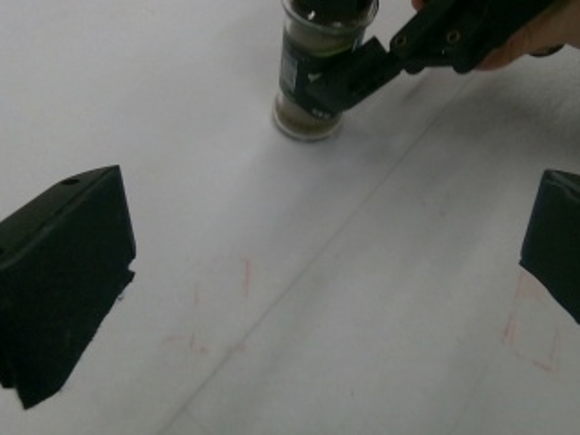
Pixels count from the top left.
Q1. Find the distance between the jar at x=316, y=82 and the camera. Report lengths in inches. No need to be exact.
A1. That's 7 in.

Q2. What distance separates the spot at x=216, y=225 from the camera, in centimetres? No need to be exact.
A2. Around 20 cm.

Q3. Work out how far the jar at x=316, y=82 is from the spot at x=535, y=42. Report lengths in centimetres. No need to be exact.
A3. It comes to 10 cm.

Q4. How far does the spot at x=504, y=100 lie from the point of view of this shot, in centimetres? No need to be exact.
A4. The depth is 25 cm.

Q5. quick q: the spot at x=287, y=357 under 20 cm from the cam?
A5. yes

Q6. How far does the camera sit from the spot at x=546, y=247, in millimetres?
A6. 80 mm, roughly.

